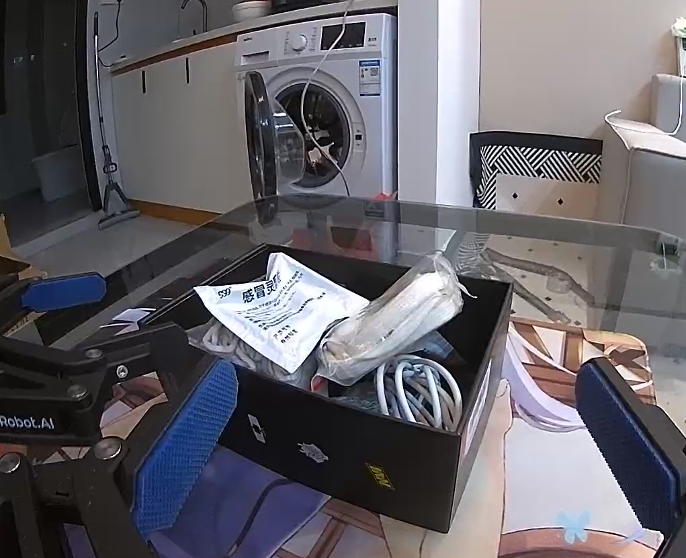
Range to the spot at pixel (91,248) (cm)?
Answer:
180 centimeters
Work out which of the spot at pixel (443,302) and the spot at pixel (150,265) is closer to the camera.
Answer:
The spot at pixel (443,302)
Looking at this photo, is the spot at pixel (489,112) farther from the camera than the spot at pixel (299,8)?
Answer:
Yes
How far does the spot at pixel (554,403) lie from the point of view of this shot (cm)?
Answer:
22 centimeters
Camera-to-spot at pixel (617,33) range (cm)?
Answer:
108 centimeters
The spot at pixel (91,248) is how far from the spot at pixel (150,265) (cm)?
Answer:
169 centimeters
